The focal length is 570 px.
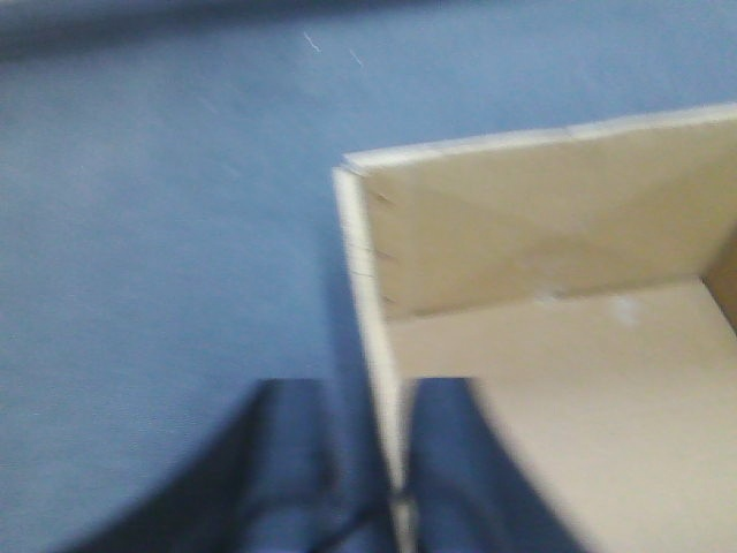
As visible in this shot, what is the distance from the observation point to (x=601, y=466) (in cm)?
39.0

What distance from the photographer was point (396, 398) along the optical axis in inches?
9.79

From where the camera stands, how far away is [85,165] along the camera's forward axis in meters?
0.627

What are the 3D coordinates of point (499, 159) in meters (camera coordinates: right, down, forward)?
(0.083, -0.054, 0.337)

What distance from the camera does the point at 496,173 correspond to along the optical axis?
34.5 cm

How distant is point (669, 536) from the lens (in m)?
0.363

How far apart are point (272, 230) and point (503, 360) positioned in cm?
25.1

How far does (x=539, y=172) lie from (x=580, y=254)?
0.109 m

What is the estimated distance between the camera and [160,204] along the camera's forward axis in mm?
588

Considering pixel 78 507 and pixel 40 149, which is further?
pixel 40 149

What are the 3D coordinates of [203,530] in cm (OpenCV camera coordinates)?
(-1.9, 3.4, 6.9)

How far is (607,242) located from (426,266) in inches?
5.28

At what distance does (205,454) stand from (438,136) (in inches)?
22.82

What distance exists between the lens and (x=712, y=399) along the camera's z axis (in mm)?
420

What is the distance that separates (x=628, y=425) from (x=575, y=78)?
42.3 centimetres

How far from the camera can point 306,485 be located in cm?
7.8

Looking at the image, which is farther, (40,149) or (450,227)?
(40,149)

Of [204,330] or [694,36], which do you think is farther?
[694,36]

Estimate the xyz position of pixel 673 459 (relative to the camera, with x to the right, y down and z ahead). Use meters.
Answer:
(0.215, 0.143, 0.395)

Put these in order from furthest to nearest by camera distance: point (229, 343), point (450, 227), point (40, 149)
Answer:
point (40, 149) → point (229, 343) → point (450, 227)

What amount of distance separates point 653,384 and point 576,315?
0.240 ft

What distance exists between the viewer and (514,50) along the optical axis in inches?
28.07

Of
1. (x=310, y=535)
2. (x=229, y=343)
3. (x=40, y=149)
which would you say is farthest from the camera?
(x=40, y=149)
